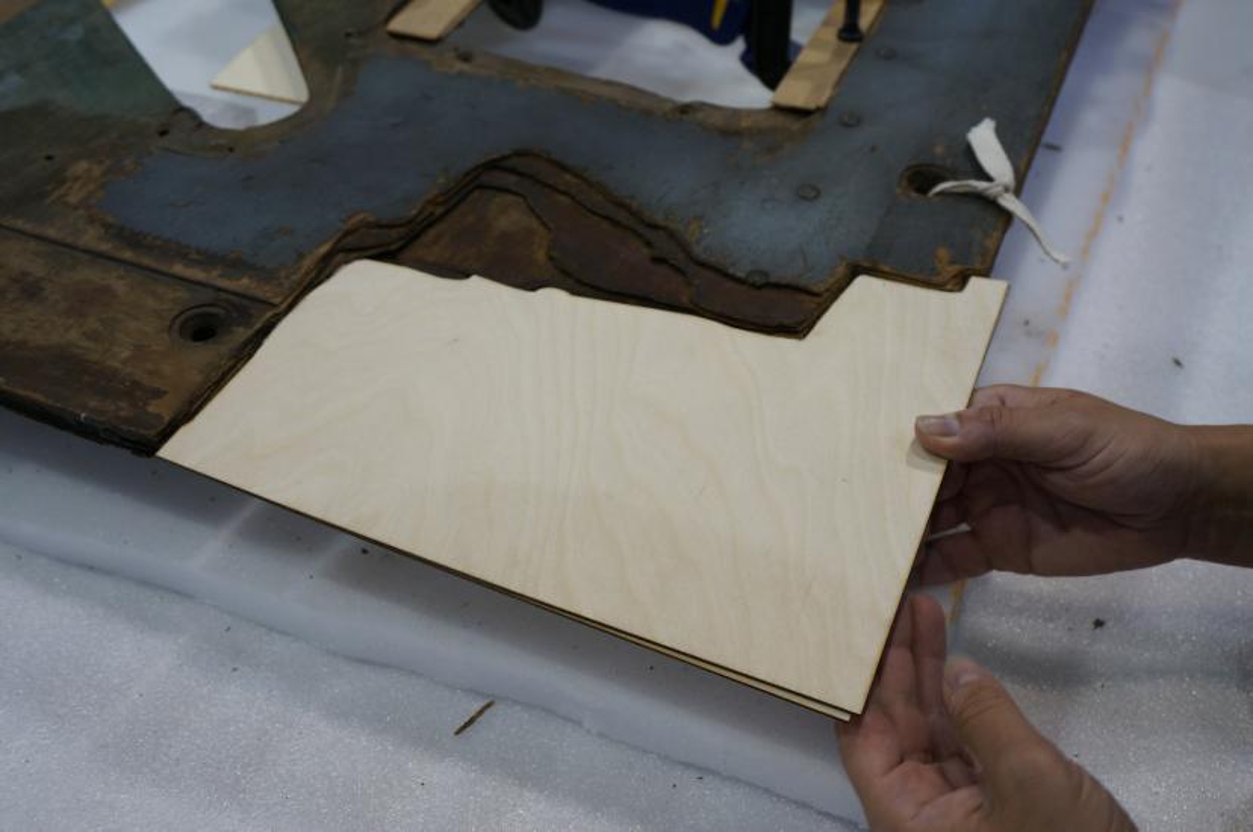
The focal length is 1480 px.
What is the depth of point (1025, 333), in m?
0.787
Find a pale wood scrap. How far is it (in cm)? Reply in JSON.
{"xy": [619, 456], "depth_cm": 61.2}
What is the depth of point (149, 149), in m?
0.761
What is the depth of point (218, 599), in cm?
69.1
